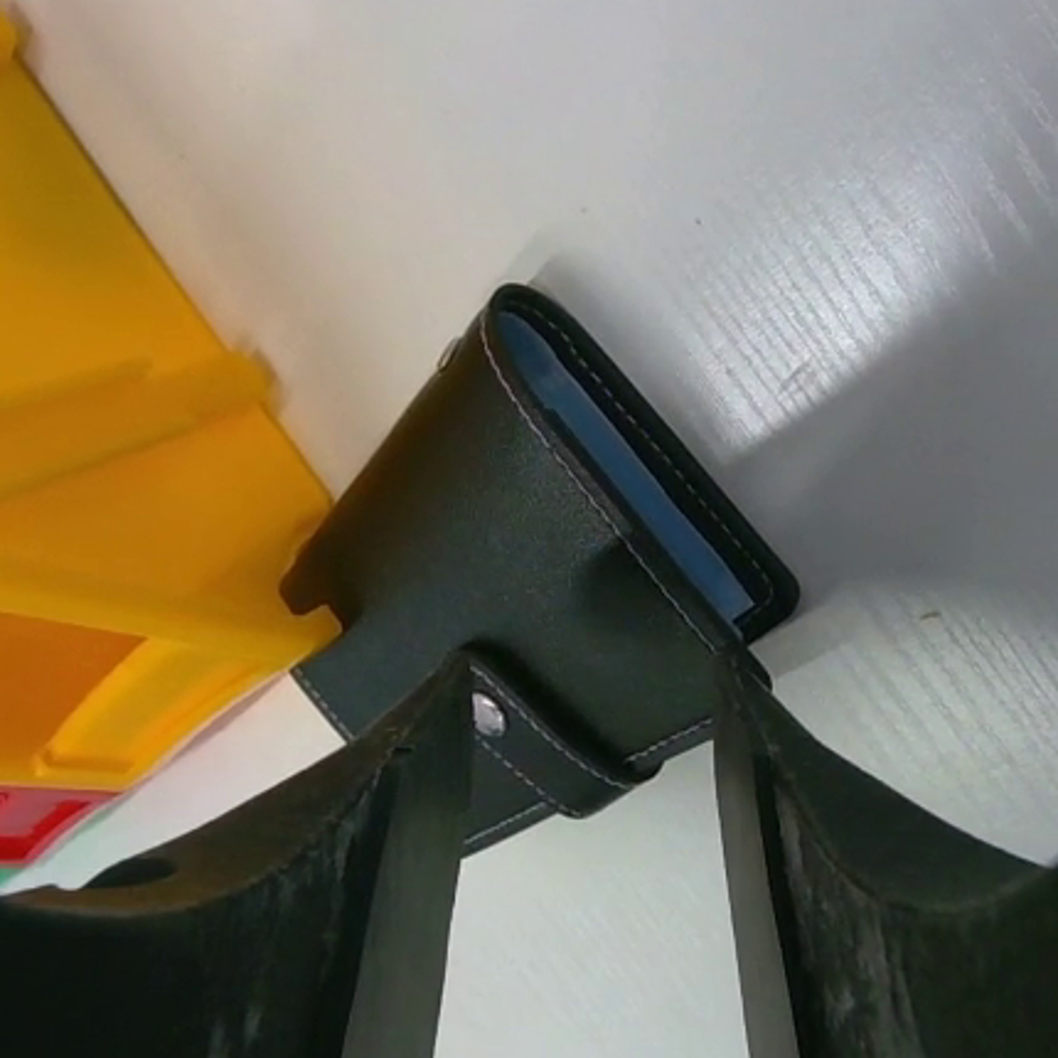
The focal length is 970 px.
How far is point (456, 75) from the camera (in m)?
0.15
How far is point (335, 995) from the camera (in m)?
0.08
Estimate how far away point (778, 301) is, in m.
0.14
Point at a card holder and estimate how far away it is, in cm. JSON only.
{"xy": [535, 527], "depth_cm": 15.9}
